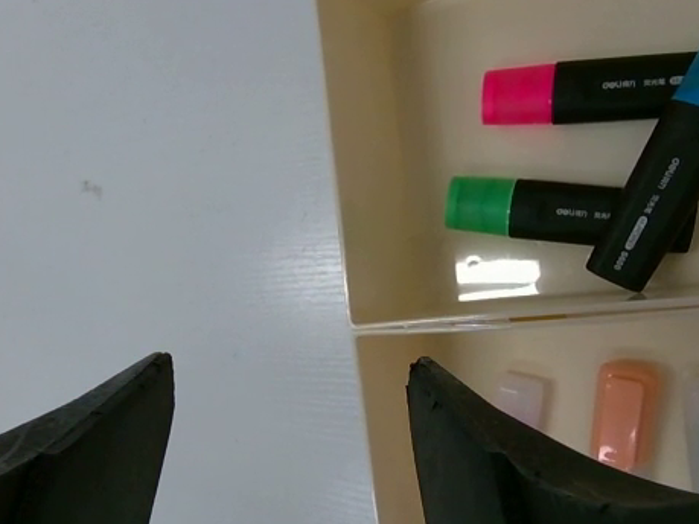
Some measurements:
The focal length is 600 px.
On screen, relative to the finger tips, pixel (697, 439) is lower.
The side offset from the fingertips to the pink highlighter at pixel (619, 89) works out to 13 centimetres to the right.
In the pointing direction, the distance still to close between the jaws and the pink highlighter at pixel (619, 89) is 14 centimetres.
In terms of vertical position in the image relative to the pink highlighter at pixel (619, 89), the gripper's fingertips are further down.
